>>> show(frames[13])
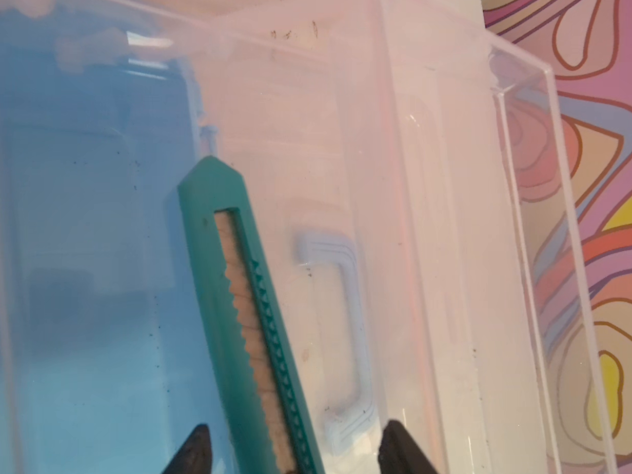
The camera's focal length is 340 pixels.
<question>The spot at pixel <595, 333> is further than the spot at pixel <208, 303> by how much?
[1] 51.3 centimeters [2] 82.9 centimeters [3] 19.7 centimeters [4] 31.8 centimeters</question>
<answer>[4]</answer>
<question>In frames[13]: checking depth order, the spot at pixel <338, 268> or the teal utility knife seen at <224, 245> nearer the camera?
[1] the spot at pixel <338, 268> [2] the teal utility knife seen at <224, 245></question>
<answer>[2]</answer>
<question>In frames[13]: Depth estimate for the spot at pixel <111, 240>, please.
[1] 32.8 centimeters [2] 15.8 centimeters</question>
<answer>[2]</answer>
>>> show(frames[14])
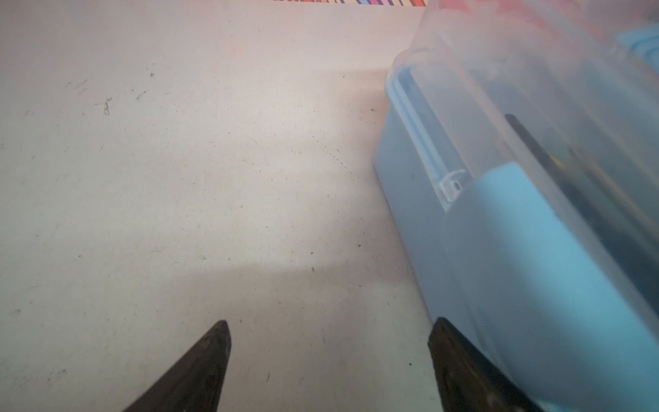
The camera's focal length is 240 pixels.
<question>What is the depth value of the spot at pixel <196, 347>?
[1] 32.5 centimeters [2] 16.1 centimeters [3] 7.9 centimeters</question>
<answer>[3]</answer>
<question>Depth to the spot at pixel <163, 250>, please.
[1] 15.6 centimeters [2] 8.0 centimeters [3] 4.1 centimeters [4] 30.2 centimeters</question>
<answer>[1]</answer>
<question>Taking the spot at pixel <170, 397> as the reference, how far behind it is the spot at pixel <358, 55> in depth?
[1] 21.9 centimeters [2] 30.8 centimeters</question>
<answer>[1]</answer>
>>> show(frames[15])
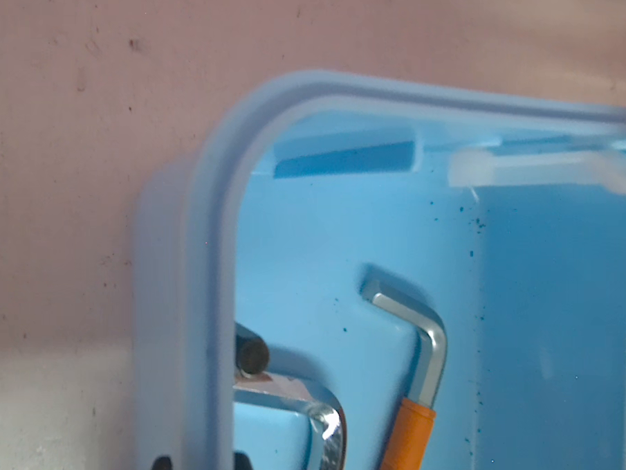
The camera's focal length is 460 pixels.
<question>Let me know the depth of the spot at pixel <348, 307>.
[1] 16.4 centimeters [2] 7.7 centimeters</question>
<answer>[1]</answer>
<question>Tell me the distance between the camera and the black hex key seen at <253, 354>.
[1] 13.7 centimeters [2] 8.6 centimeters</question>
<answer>[1]</answer>
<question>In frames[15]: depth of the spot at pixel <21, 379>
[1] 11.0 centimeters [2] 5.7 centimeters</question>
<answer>[1]</answer>
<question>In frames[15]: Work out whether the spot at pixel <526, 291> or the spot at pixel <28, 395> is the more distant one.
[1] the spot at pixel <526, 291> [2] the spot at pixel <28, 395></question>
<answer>[1]</answer>
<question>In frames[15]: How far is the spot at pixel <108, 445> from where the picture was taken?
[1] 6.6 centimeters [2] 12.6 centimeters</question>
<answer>[2]</answer>
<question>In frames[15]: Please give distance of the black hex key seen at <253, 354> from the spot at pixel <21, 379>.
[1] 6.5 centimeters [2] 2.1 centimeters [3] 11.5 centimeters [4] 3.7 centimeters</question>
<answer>[1]</answer>
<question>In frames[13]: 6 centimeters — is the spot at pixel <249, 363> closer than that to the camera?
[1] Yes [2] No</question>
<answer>[2]</answer>
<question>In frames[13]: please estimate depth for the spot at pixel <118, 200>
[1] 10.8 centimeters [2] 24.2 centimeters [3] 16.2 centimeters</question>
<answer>[3]</answer>
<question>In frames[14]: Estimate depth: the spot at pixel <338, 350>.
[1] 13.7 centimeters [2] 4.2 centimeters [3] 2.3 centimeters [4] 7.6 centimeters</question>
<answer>[1]</answer>
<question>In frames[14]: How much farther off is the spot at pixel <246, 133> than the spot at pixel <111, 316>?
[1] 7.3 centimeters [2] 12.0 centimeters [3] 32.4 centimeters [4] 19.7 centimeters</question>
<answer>[1]</answer>
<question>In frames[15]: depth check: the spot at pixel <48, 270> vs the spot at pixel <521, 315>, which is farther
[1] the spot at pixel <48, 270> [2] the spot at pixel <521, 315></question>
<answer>[2]</answer>
